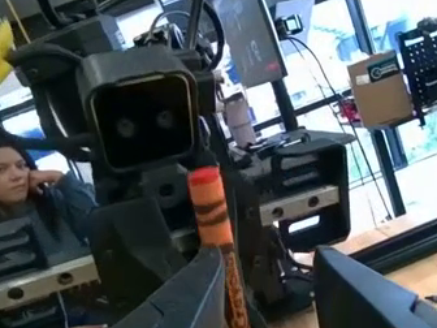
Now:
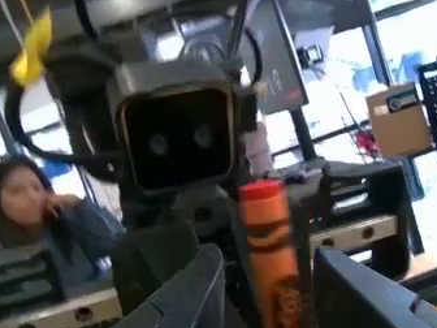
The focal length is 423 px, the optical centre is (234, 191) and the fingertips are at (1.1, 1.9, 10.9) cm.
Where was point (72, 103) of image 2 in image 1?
[42, 89]
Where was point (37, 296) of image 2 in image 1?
[22, 264]
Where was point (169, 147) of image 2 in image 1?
[135, 130]
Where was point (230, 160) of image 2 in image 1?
[191, 140]
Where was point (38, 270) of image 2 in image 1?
[21, 242]
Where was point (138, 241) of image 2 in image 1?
[111, 214]
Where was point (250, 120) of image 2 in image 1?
[210, 103]
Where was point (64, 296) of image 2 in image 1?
[47, 263]
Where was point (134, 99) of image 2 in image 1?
[101, 89]
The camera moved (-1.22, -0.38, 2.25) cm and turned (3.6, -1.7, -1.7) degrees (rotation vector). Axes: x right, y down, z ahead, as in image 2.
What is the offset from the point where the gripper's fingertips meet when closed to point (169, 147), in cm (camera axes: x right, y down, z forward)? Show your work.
Match in image 1: (135, 130)
Lens distortion: small
With the camera's turn undone = (135, 130) rotated by (-3.6, 1.7, 1.7) degrees = (150, 155)
Disparity in x = 150 - 169 = -19 px
Pixels from centre = 150 - 234 = -84 px
Depth = (focal length · move right - pixels from centre · move ahead) / disparity = (423 · (-1.22) - (-84) · 2.25) / (-19) = (-516.06 - (-189)) / (-19) = -327.06 / (-19) = 17.2 cm
Right of the camera = (x - centre x) · depth / focal length = (169 - 234) · 17.2 / 423 = -2.6 cm
Down from the camera = (y - centre y) · depth / focal length = (147 - 191) · 17.2 / 423 = -1.8 cm
Offset = (right, down, depth) - fingertips = (-2.6, -1.8, 17.2) - (1.1, 1.9, 10.9) = (-3.7, -3.7, 6.3) cm
If I closed now, would that point be between the fingertips? no
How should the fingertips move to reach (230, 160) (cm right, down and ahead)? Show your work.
Match in image 1: (191, 140)
Lens distortion: small
With the camera's turn undone = (191, 140) rotated by (-3.6, 1.7, 1.7) degrees = (205, 166)
Disparity in x = 205 - 230 = -25 px
Pixels from centre = 205 - 234 = -29 px
Depth = (focal length · move right - pixels from centre · move ahead) / disparity = (423 · (-1.22) - (-29) · 2.25) / (-25) = (-516.06 - (-65.25)) / (-25) = -450.81 / (-25) = 18.0 cm
Right of the camera = (x - centre x) · depth / focal length = (230 - 234) · 18.0 / 423 = -0.2 cm
Down from the camera = (y - centre y) · depth / focal length = (160 - 191) · 18.0 / 423 = -1.3 cm
Offset = (right, down, depth) - fingertips = (-0.2, -1.3, 18.0) - (1.1, 1.9, 10.9) = (-1.3, -3.2, 7.1) cm
If I closed now, would that point be between the fingertips? no
